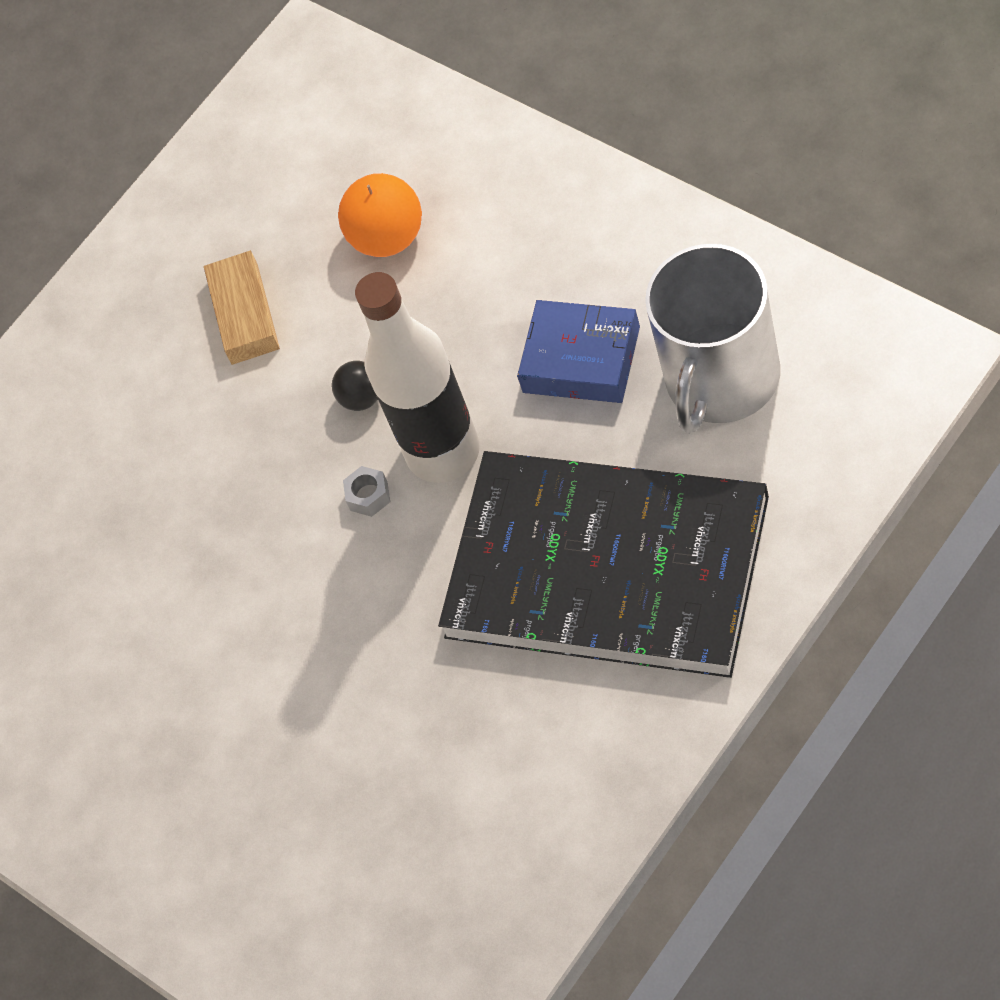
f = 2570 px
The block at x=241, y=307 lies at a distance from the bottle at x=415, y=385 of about 1 foot.
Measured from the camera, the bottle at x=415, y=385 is 6 feet away.
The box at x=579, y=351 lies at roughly 7 feet from the camera.
